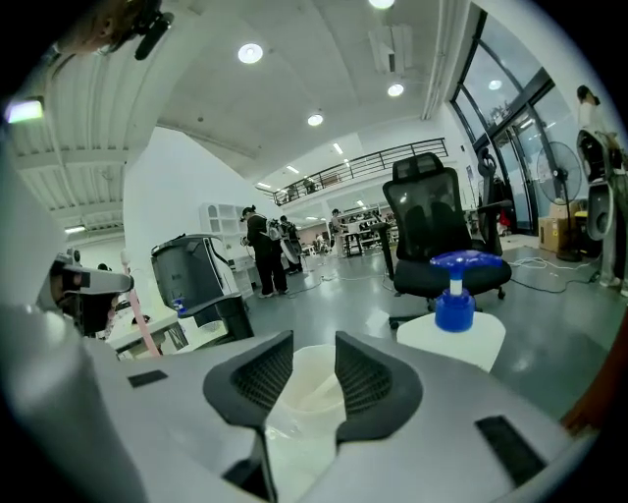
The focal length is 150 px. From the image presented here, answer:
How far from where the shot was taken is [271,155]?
218.47 inches

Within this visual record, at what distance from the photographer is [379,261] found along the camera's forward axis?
9.841ft

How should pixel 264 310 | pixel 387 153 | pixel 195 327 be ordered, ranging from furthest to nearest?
pixel 387 153
pixel 264 310
pixel 195 327

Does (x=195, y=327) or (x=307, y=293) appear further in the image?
(x=307, y=293)

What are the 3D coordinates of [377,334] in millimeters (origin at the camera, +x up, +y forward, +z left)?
(-520, 903, -433)

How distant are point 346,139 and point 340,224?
3.91 meters

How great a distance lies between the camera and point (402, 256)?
0.88 meters

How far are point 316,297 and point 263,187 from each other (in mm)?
7574

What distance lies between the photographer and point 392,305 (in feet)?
4.00

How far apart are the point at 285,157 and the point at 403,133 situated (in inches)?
193.68

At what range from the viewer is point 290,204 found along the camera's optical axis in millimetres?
6199

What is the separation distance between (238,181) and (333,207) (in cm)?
406.8

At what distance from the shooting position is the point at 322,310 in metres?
1.47

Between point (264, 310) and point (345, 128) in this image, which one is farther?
point (345, 128)

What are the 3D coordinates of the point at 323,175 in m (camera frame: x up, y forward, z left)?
(3.458, 5.658, -0.387)

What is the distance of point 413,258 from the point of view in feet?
2.68

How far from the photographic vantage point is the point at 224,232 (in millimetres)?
2500

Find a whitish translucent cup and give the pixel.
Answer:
[311,385]
